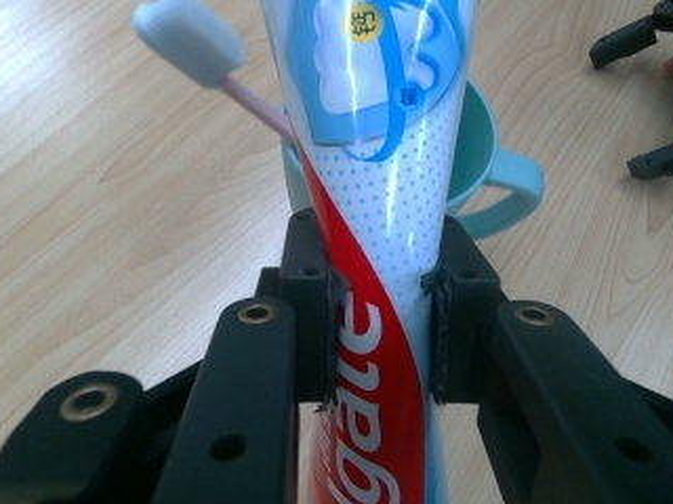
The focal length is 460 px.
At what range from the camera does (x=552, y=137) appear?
0.313 m

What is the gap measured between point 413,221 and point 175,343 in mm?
192

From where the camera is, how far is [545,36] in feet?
1.144

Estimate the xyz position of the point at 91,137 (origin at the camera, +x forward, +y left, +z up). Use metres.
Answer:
(0.281, 0.151, 0.071)

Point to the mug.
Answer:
(482, 158)

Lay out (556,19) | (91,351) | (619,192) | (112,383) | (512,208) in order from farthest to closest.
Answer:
1. (556,19)
2. (619,192)
3. (91,351)
4. (512,208)
5. (112,383)

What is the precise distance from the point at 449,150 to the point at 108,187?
0.794 feet

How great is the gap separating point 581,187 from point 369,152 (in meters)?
0.270

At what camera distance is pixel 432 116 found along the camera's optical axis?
0.081 meters

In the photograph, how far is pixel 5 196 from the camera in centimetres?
26.2

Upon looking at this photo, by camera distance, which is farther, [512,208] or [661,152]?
[661,152]

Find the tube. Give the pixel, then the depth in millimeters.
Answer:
[373, 198], 83 millimeters

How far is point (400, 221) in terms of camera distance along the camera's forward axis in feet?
0.275

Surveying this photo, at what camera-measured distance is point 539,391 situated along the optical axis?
6.1 centimetres

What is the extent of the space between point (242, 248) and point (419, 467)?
0.624ft

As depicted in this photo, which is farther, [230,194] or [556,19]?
[556,19]

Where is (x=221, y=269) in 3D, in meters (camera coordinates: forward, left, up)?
(0.258, 0.064, -0.010)

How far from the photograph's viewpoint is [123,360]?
235 millimetres

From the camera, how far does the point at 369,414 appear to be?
0.295 ft
